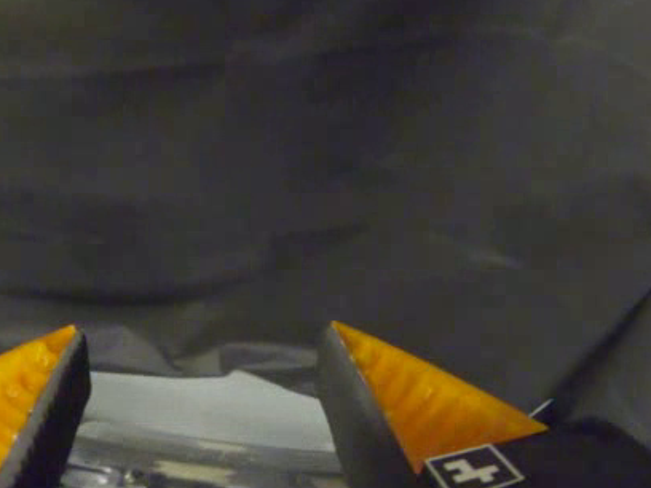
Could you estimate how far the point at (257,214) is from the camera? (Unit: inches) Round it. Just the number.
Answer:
20
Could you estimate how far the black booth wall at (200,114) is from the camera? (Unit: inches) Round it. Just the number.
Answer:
16
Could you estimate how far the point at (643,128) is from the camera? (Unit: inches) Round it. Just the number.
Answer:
16
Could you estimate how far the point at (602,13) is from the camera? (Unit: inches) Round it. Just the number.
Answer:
13
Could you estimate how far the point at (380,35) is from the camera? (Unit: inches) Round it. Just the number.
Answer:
14
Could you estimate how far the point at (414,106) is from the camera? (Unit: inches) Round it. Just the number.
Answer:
16
